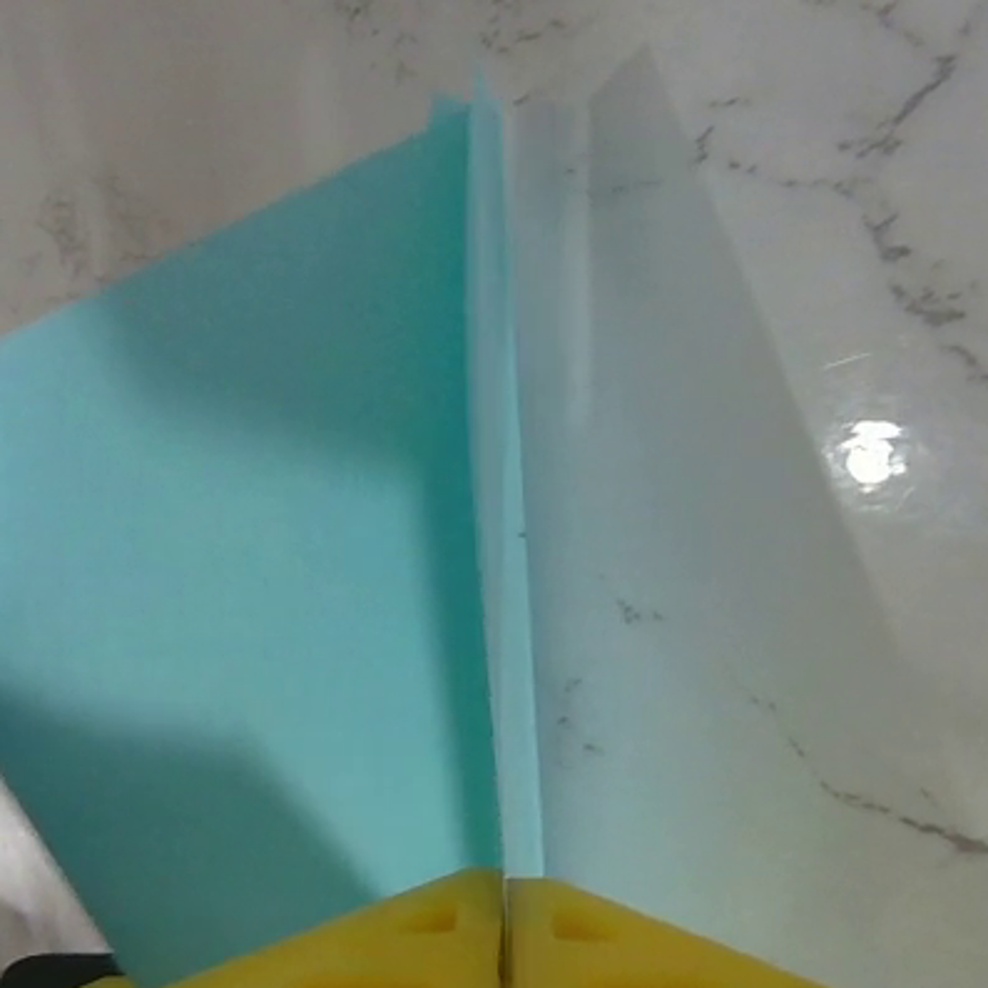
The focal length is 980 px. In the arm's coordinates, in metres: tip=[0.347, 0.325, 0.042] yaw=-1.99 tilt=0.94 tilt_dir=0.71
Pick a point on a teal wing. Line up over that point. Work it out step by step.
Teal wing: pixel (205, 588)
Where the gripper would land: (697, 855)
Error right in the image ≈ -0.059 m
Error up in the image ≈ 0.027 m
Image right, in the arm's axes = (cos(yaw), sin(yaw)) = (cos(-1.99), sin(-1.99)) = (-0.407, -0.913)
Image up, in the arm's axes = (-sin(yaw), cos(yaw)) = (0.913, -0.407)
Move = error right × image right + error up × image up = -0.059 × (-0.407, -0.913) + 0.027 × (0.913, -0.407) = (0.049, 0.043) m
Target = tip + move = (0.347, 0.325) + (0.049, 0.043) = (0.396, 0.368) m
Distance to move = √(0.049² + 0.043²) = 0.065 m
Already lined up (within 0.02 m)? 0.065 ≥ 0.02, so no
